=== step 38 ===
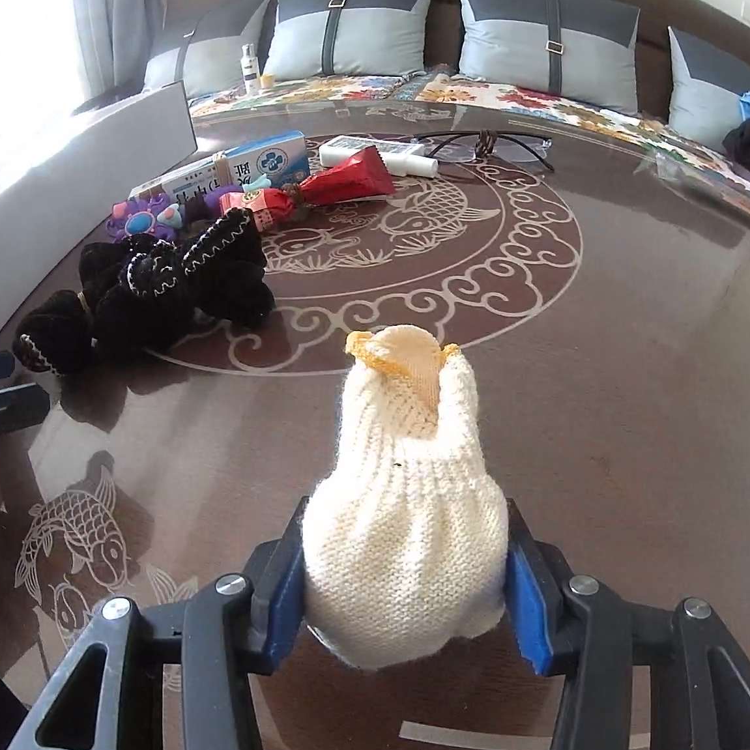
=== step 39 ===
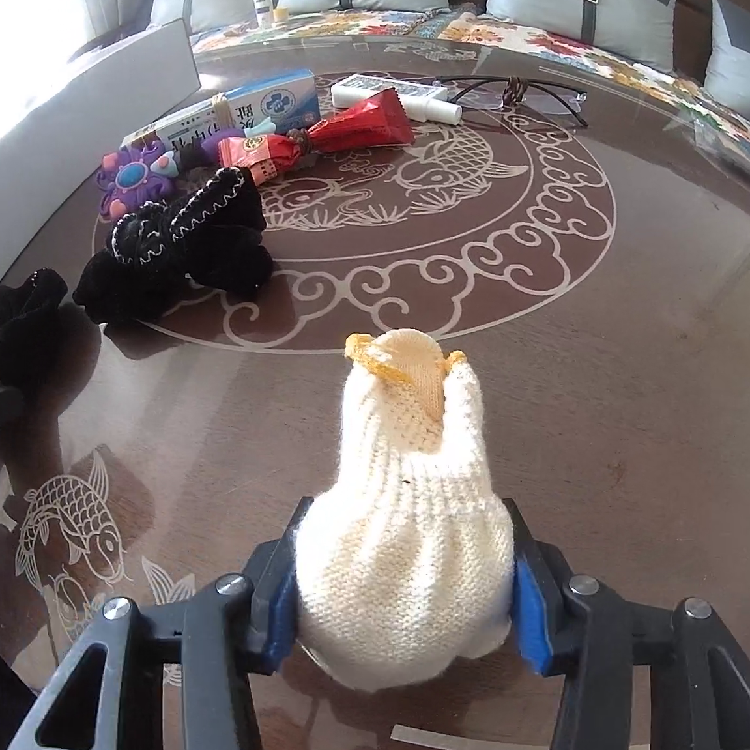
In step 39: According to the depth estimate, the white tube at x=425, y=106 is 22.6 cm from the camera.
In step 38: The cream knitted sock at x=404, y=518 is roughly 4.9 cm across.
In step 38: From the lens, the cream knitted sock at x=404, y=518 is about 9.1 cm away.
